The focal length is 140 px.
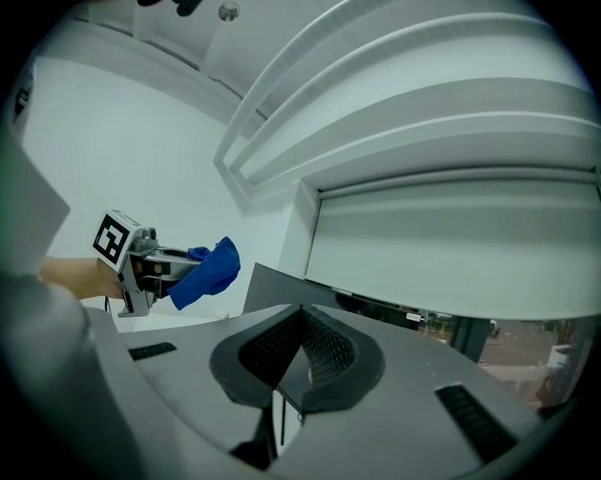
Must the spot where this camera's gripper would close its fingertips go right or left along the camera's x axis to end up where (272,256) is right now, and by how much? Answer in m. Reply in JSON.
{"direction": "left", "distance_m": 0.172}

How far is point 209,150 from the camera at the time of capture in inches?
46.00

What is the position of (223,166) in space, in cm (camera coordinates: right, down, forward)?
(-82.5, -74.3, 128.9)

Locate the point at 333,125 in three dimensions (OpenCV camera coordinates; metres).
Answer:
(0.176, -0.615, 0.650)

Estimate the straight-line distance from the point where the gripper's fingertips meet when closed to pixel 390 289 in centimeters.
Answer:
60.9

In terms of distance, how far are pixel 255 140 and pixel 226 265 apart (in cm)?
103.5

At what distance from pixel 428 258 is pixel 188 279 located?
73.8cm

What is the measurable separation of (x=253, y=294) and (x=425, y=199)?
0.891 meters

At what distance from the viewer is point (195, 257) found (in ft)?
0.647

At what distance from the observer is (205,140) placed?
3.668 feet

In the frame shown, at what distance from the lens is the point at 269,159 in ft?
3.621

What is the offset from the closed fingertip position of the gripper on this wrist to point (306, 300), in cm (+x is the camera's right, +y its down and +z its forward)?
(2.0, 12.0, 25.9)

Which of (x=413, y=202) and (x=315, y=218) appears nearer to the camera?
(x=413, y=202)

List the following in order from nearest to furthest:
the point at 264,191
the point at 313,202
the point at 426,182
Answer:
the point at 426,182
the point at 313,202
the point at 264,191

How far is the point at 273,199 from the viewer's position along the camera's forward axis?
112.3cm

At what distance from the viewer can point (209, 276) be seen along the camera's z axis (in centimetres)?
18.9

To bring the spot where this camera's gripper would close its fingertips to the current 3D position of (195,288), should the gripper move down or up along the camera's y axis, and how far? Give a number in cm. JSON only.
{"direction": "down", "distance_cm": 2.2}

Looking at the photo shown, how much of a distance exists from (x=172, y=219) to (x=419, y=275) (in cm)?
165.6

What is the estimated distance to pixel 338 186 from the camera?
2.914 ft

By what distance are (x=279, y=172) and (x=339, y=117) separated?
28.13 inches

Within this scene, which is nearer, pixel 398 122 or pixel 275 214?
pixel 398 122

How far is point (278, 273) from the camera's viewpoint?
49.2cm

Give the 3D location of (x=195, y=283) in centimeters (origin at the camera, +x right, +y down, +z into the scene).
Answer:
(-15.3, 6.7, 17.2)

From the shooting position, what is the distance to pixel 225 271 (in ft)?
0.713

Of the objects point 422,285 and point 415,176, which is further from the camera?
point 415,176

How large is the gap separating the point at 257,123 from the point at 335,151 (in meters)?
1.615

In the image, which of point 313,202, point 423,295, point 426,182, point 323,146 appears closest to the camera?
point 423,295
